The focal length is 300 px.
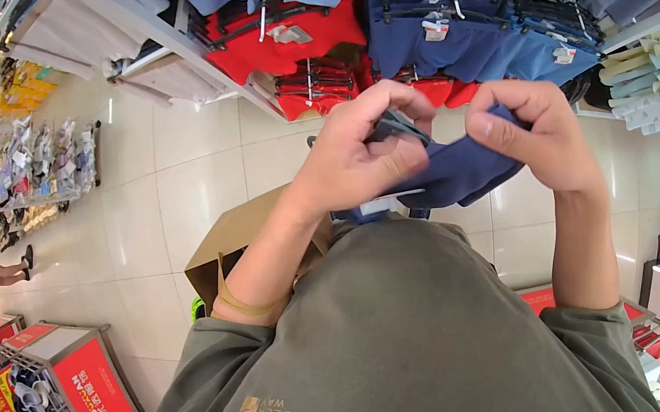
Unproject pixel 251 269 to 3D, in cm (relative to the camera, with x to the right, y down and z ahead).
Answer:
(-8.1, 6.2, 29.3)

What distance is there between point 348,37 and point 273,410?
0.81 meters

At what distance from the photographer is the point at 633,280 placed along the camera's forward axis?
1245mm

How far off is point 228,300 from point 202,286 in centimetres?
13.8

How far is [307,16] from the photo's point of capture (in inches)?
22.60

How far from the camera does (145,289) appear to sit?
1.73m

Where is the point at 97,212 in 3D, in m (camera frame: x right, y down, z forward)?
(-1.755, -0.019, 1.735)

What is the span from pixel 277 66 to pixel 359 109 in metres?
0.69

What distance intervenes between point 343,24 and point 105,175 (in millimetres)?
1926

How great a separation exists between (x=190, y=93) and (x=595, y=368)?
3.704ft

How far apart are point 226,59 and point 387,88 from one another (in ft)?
1.97

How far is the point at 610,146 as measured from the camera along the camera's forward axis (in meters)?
1.19

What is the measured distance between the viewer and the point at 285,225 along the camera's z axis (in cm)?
27.1

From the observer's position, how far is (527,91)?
15.8cm

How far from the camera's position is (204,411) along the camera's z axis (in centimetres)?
17.9

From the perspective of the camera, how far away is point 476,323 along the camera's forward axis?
0.19 meters

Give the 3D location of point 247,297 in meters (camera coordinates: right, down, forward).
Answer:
(-0.089, 0.094, 0.297)

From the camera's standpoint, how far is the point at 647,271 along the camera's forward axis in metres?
1.17
